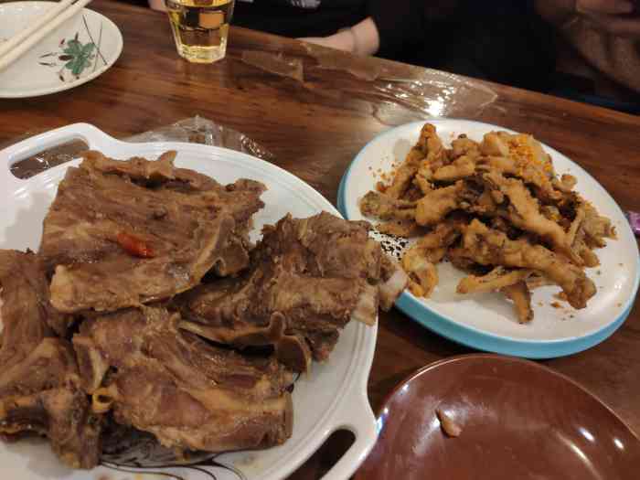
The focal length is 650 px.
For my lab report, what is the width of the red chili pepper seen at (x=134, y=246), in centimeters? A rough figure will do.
1 cm
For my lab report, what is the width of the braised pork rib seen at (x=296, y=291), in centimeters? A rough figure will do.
8 cm
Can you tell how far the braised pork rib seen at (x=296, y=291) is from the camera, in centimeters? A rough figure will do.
38 cm
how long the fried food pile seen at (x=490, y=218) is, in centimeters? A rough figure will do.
19 cm
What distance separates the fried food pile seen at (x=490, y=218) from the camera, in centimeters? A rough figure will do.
52 cm
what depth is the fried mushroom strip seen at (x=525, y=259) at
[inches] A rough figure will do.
19 in
